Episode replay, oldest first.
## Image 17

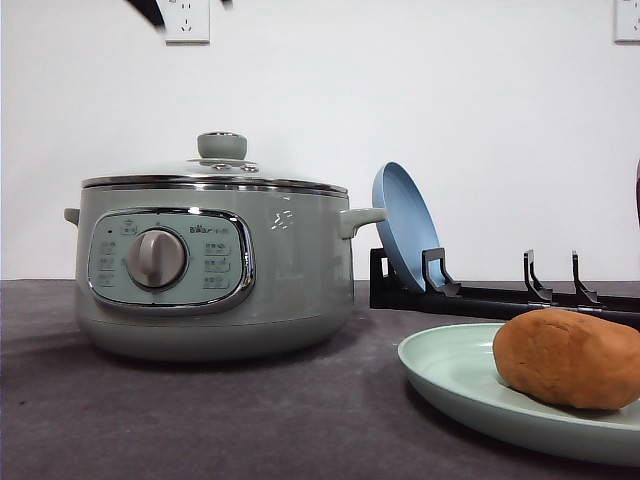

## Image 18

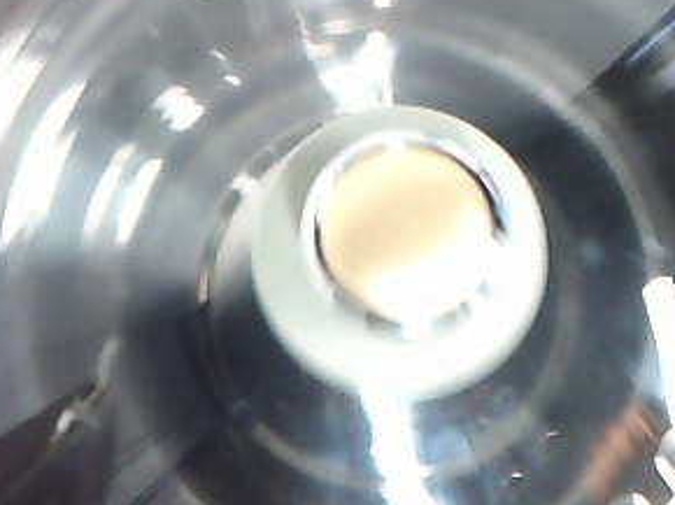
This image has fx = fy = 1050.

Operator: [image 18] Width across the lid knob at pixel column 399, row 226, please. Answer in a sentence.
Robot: From the image, the width of the lid knob at pixel column 399, row 226 is estimated at 3.6 cm.
